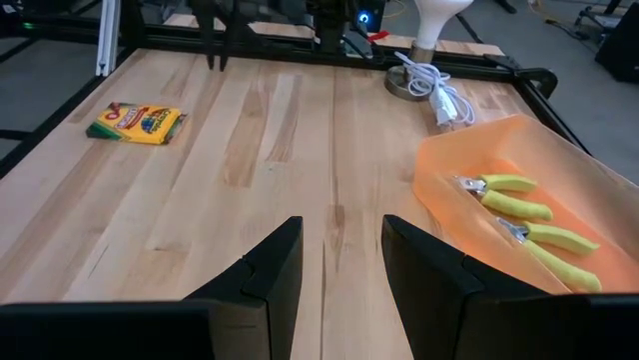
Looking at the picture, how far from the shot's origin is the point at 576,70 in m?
2.65

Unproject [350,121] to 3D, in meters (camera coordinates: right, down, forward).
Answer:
(0.050, -0.083, 0.494)

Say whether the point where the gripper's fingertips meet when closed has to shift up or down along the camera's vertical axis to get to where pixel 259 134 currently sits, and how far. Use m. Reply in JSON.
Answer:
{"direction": "up", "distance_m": 0.076}

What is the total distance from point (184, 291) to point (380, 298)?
0.581 feet

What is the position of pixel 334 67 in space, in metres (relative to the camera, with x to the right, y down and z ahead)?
(0.033, -0.205, 0.615)

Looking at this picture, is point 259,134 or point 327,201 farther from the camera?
point 259,134

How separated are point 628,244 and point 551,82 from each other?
1.216ft

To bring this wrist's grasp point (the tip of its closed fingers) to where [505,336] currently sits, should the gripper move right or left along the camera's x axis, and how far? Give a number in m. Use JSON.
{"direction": "right", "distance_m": 0.020}

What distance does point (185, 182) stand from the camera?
379mm

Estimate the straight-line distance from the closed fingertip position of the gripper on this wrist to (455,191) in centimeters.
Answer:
25.2

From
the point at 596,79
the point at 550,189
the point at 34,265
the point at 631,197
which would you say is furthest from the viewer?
the point at 596,79

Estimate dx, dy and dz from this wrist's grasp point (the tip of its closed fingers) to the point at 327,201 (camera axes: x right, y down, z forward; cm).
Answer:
(0.1, 1.1, 26.8)

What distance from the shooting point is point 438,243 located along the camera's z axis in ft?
0.28

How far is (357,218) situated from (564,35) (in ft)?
13.20

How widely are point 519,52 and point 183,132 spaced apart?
10.668 feet

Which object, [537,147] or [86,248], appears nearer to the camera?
[86,248]

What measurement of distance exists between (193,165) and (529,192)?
423 millimetres

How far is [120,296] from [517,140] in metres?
0.49

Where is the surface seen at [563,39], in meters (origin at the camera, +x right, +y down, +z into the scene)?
(2.392, -1.325, 3.129)

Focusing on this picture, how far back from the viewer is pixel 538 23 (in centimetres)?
341.4

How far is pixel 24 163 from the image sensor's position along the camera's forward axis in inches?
14.86

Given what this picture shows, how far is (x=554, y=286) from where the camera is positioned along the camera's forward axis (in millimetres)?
258

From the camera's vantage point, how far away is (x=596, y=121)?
2118 millimetres

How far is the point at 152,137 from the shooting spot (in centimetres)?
41.6

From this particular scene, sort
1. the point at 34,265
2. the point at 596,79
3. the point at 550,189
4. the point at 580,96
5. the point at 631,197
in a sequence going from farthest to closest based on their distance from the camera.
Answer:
the point at 596,79 → the point at 580,96 → the point at 550,189 → the point at 631,197 → the point at 34,265

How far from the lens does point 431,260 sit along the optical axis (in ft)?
0.25

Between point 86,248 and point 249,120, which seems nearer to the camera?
point 86,248
